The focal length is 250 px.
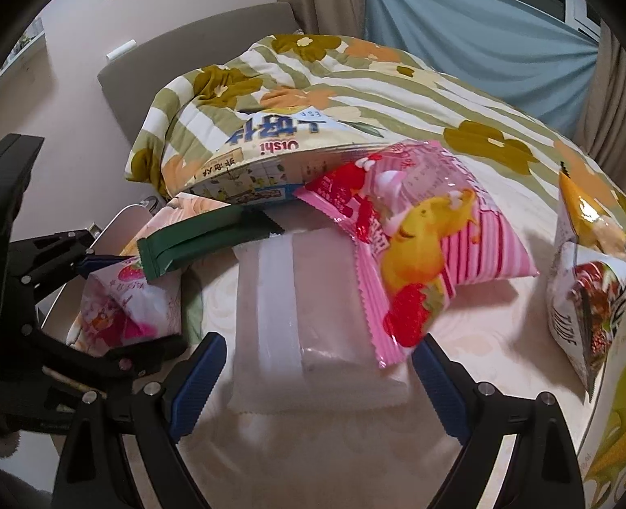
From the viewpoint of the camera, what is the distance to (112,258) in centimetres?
13.1

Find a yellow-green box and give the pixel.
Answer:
(617,438)

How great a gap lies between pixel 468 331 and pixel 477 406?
0.242 feet

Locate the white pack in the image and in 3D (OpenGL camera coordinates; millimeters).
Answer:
(308, 316), at (-2, -26, -104)

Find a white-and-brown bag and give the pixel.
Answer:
(589,291)

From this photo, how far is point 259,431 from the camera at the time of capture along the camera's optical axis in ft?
0.34

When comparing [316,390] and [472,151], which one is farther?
[472,151]

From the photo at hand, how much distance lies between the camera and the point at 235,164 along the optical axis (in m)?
0.12

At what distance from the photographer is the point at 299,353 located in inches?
3.77

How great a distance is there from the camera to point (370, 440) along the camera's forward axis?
0.10 metres

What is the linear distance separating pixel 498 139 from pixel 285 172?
671 mm

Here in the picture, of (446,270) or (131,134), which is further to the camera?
(131,134)

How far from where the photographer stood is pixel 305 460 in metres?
0.09

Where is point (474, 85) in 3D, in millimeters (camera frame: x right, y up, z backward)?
(829, 897, -863)

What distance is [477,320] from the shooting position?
0.393ft

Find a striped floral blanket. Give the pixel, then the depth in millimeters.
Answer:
(316, 80), 797 millimeters

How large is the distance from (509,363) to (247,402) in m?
0.15

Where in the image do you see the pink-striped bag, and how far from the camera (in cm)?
(418,251), 8.5 cm

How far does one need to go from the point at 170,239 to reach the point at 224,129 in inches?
24.40

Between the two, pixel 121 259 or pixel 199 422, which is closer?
pixel 199 422

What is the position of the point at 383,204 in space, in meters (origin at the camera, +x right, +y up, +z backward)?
(0.031, 0.022, -0.104)

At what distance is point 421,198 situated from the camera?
87mm
